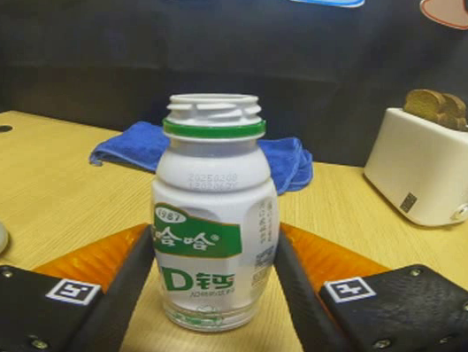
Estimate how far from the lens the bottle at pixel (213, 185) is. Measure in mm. 110 mm
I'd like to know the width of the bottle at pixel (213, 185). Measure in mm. 54 mm
